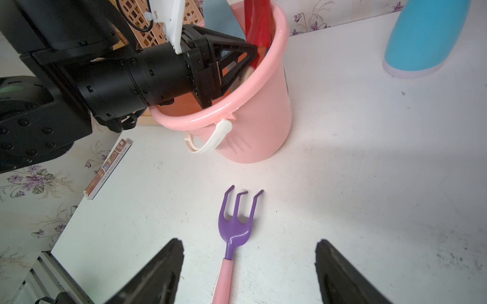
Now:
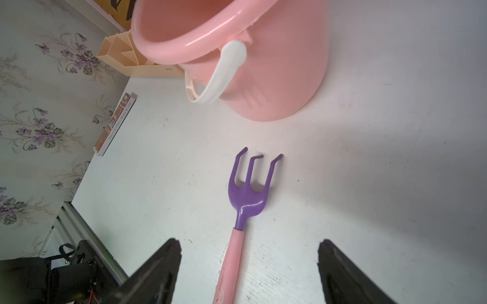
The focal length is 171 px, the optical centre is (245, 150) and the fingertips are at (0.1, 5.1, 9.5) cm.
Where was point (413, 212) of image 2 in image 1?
[361, 231]
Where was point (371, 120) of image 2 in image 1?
[326, 161]
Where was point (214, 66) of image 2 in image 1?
[211, 133]
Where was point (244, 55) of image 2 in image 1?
[231, 127]
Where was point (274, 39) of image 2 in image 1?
[250, 113]
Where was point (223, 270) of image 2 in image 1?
[215, 300]
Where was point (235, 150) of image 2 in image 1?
[224, 188]
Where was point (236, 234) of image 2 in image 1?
[226, 263]
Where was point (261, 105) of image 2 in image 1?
[244, 151]
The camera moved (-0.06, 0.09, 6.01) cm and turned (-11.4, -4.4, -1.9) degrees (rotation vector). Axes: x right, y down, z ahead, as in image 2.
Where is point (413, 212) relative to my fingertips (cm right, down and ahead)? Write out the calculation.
Same point in image 1: (361, 231)
Lens distortion: small
Corrected for the turn = (361, 231) rotated by (11.4, 4.4, 1.9) degrees = (369, 199)
Disparity in x = 369 − 413 = -44 px
Pixels from centre = 369 − 245 = 124 px
Depth = (focal length × move right − pixels from centre × move ahead) / disparity = (171 × (-0.06) − 124 × 6.01) / (-44) = (-10.26 − 745.24) / (-44) = -755.5 / (-44) = 17.2 cm
Right of the camera ≈ 16.9 cm
Down from the camera ≈ 5.8 cm
Offset = (right, down, depth) − fingertips = (16.9, 5.8, 17.2) − (0.1, 5.1, 9.5) = (16.8, 0.7, 7.7) cm
If I closed now, would that point be between the fingertips? no
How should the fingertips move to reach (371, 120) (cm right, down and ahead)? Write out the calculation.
Same point in image 1: (326, 161)
Lens distortion: small
Corrected for the turn = (326, 161) rotated by (11.4, 4.4, 1.9) degrees = (343, 130)
Disparity in x = 343 − 371 = -28 px
Pixels from centre = 343 − 245 = 98 px
Depth = (focal length × move right − pixels from centre × move ahead) / disparity = (171 × (-0.06) − 98 × 6.01) / (-28) = (-10.26 − 588.98) / (-28) = -599.24 / (-28) = 21.4 cm
Right of the camera ≈ 15.9 cm
Down from the camera ≈ -3.5 cm
Offset = (right, down, depth) − fingertips = (15.9, -3.5, 21.4) − (0.1, 5.1, 9.5) = (15.8, -8.6, 11.9) cm
If I closed now, would that point be between the fingertips? no
